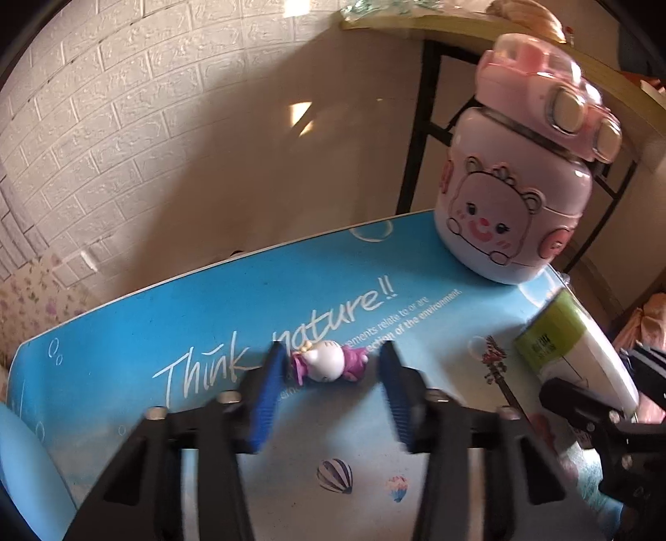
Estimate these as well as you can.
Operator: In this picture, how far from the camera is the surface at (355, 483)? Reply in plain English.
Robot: The surface at (355, 483) sits about 3.4 in away.
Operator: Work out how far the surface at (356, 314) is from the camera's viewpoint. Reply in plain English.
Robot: Around 5.6 in.
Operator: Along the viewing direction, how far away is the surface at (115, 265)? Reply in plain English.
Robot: 21.5 in or so.
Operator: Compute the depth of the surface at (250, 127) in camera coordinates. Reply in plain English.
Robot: Estimated at 18.3 in.
